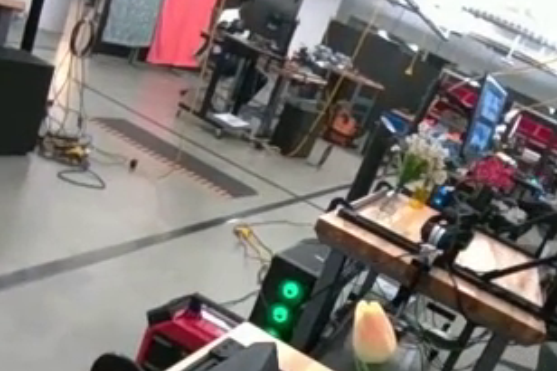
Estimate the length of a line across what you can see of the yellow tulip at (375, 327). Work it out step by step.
Real size ≈ 4.3 cm
Opposite edges: (375, 303), (375, 362)
Size in the image = 362 - 303 = 59 px
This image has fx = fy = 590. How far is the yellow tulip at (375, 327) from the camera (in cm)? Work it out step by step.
Distance = focal length × real size / size in the image = 590 × 4.3 / 59 = 43.0 cm
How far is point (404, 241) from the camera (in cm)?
193.6
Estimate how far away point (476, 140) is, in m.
3.15
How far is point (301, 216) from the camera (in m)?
4.54
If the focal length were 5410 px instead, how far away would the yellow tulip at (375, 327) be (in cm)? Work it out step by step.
Distance = focal length × real size / size in the image = 5410 × 4.3 / 59 = 394.3 cm
